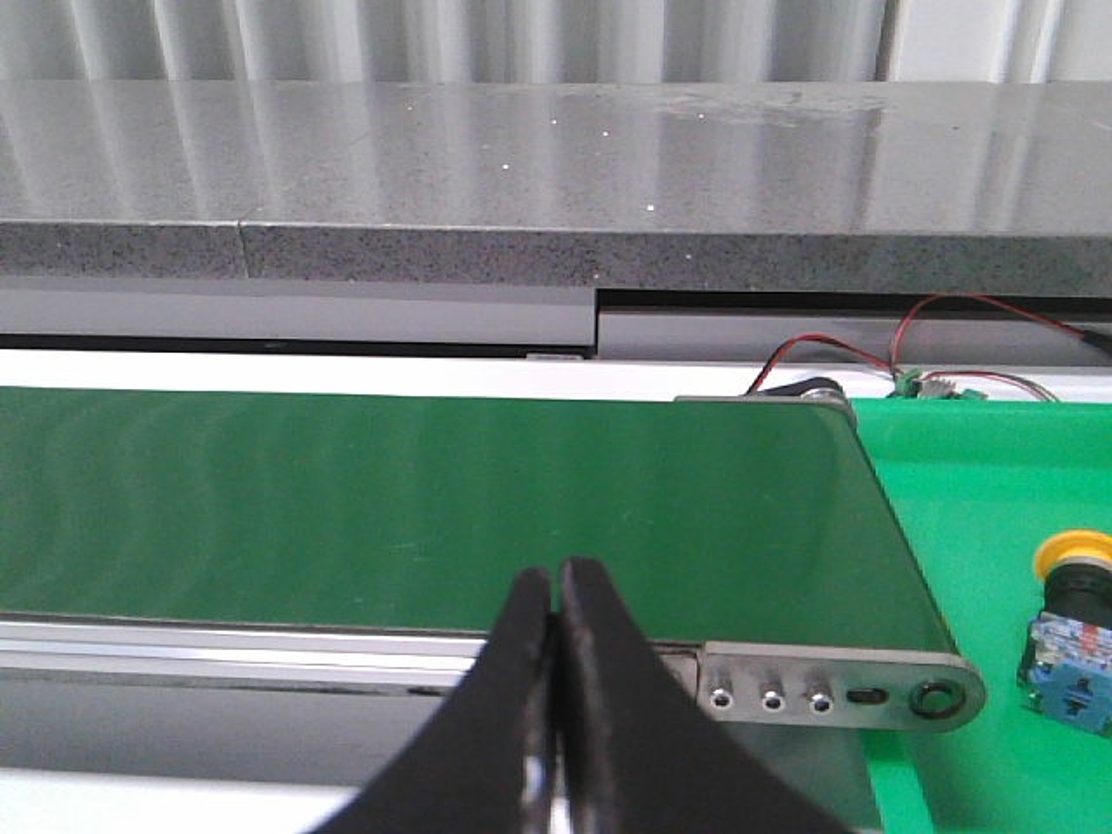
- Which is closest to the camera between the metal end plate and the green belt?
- the metal end plate
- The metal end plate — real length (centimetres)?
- 8.3 cm
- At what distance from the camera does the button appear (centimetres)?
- 31.1 cm
